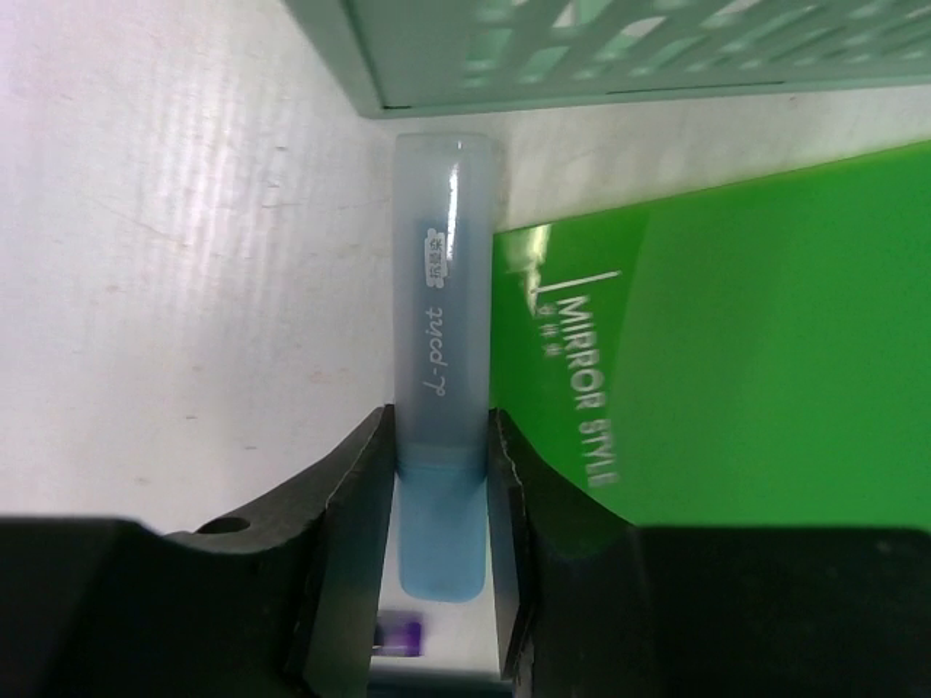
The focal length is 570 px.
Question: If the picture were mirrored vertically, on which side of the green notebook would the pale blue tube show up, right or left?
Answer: left

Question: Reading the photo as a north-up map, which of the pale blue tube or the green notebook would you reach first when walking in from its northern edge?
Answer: the pale blue tube

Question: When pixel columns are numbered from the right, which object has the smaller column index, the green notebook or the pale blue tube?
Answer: the green notebook

